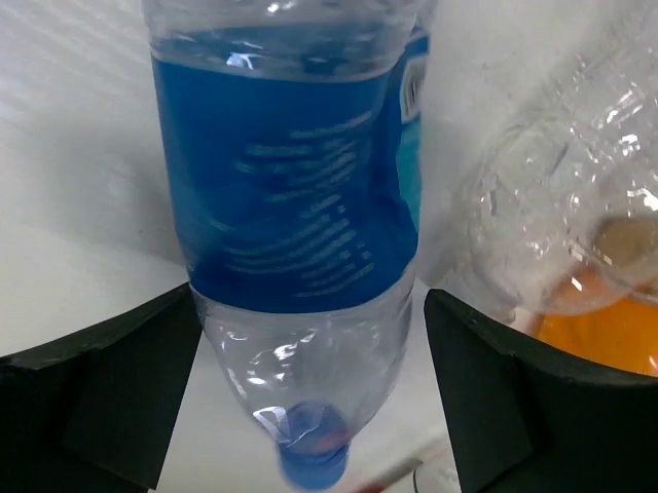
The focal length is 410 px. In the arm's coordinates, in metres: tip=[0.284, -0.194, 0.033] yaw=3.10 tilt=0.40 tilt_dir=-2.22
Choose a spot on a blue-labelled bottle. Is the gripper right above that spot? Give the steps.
Blue-labelled bottle: at (289, 97)
Where the gripper would land: (303, 266)
Error right in the picture ≈ -0.007 m
Error up in the picture ≈ 0.072 m
Picture right, in the arm's axes = (cos(yaw), sin(yaw)) = (cos(3.10), sin(3.10)) = (-0.999, 0.042)
Picture up, in the arm's axes = (-sin(yaw), cos(yaw)) = (-0.042, -0.999)
Move = error right × picture right + error up × picture up = -0.007 × (-0.999, 0.042) + 0.072 × (-0.042, -0.999) = (0.004, -0.072) m
Target = tip + move = (0.284, -0.194) + (0.004, -0.072) = (0.288, -0.266) m
Length of the move = √(0.004² + (-0.072)²) = 0.072 m
Lined up (within 0.02 m)? 0.072 ≥ 0.02, so no
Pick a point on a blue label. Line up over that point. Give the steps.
Blue label: at (295, 200)
Where the gripper would land: (303, 266)
Error right in the picture ≈ -0.008 m
Error up in the picture ≈ 0.046 m
Picture right, in the arm's axes = (cos(yaw), sin(yaw)) = (cos(3.10), sin(3.10)) = (-0.999, 0.042)
Picture up, in the arm's axes = (-sin(yaw), cos(yaw)) = (-0.042, -0.999)
Move = error right × picture right + error up × picture up = -0.008 × (-0.999, 0.042) + 0.046 × (-0.042, -0.999) = (0.006, -0.046) m
Target = tip + move = (0.284, -0.194) + (0.006, -0.046) = (0.290, -0.240) m
Length of the move = √(0.006² + (-0.046)²) = 0.046 m
Already lined up (within 0.02 m)? 0.046 ≥ 0.02, so no
